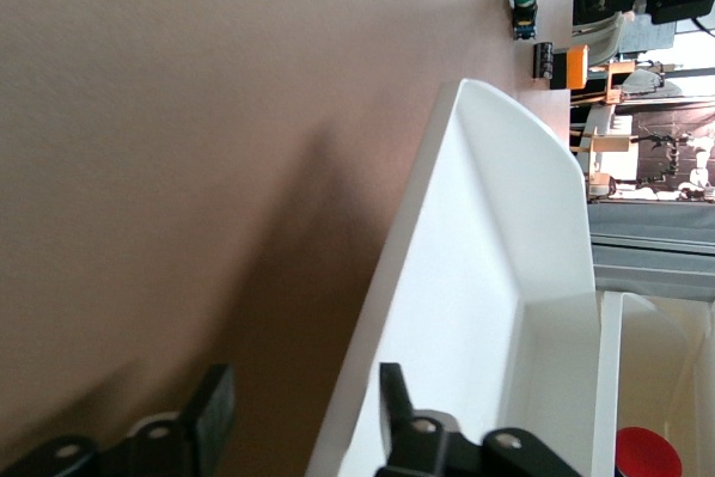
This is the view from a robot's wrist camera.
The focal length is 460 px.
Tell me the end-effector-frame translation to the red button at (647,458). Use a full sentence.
The hand-frame displacement from the fingertips to the red button at (647,458) is 205 mm to the right, 103 mm down and 115 mm forward.
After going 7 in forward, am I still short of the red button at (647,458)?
no
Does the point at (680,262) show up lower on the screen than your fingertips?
No.
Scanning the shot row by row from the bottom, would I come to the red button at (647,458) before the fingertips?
Yes.
